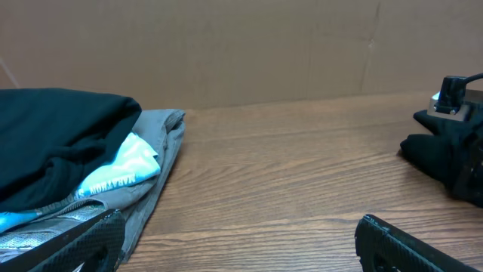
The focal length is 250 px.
Estimate the straight-line distance from the gripper tips to the dark fabric located at x=66, y=127. Report lengths in cm. about 28.1 cm
